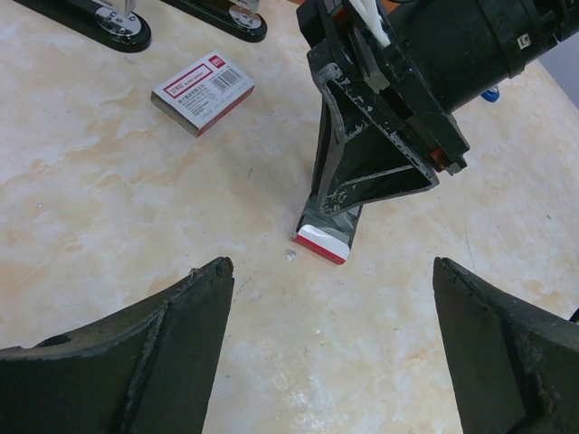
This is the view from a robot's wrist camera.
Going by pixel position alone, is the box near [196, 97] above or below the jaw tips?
Above.
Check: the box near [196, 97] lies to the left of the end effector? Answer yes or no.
Yes.
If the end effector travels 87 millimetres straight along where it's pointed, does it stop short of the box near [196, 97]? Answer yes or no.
Yes.
